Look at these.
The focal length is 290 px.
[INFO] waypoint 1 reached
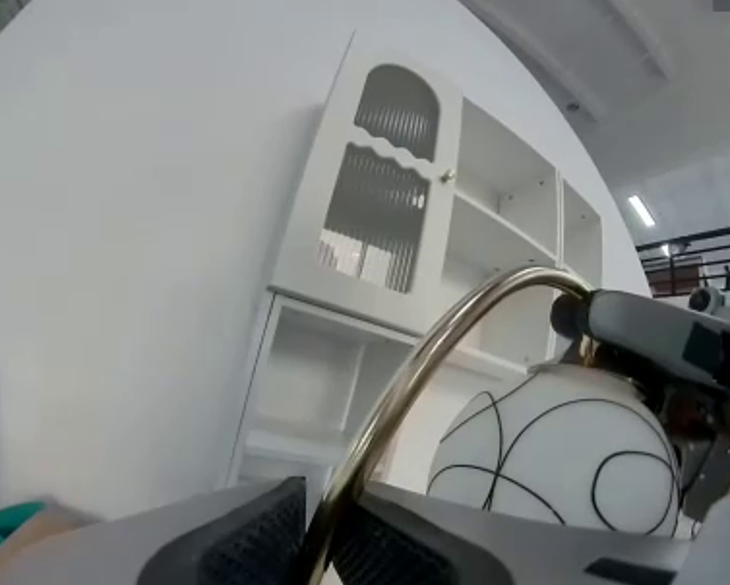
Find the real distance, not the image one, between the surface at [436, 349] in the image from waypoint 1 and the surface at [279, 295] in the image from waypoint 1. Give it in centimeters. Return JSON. {"value_cm": 38.4}
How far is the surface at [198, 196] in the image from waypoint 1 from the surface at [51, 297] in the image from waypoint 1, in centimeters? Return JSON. {"value_cm": 43.9}
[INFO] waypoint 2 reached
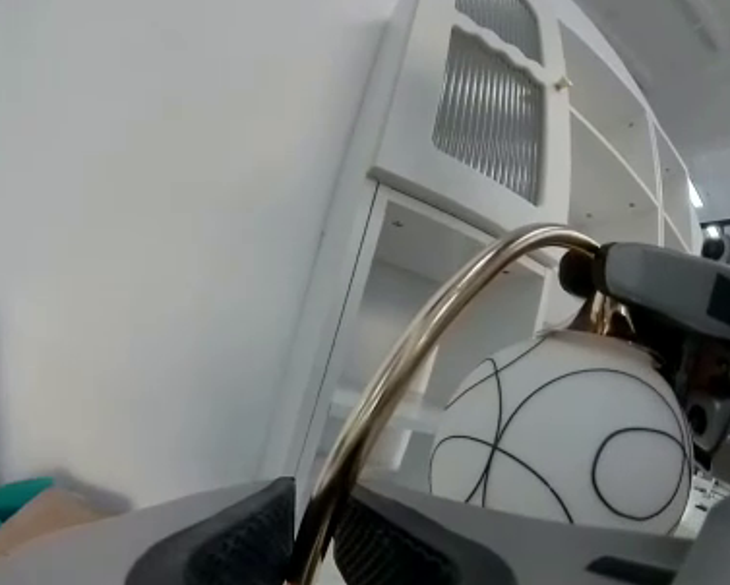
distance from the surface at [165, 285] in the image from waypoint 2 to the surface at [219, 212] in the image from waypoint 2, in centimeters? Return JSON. {"value_cm": 16.6}
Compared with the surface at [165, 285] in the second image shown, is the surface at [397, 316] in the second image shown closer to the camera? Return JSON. {"value": false}
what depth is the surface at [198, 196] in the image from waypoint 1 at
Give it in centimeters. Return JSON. {"value_cm": 64.1}
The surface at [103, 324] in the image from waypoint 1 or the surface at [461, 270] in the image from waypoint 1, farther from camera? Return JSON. {"value": "surface at [461, 270] in the image from waypoint 1"}
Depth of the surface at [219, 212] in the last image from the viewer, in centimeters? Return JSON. {"value_cm": 48.8}
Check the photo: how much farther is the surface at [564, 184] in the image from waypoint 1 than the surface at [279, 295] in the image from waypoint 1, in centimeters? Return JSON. {"value_cm": 44.0}
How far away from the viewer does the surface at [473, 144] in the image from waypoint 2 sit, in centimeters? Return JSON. {"value_cm": 35.9}
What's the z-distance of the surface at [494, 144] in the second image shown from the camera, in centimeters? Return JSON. {"value_cm": 37.2}
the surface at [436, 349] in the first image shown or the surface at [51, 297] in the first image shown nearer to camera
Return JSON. {"value": "surface at [436, 349] in the first image shown"}
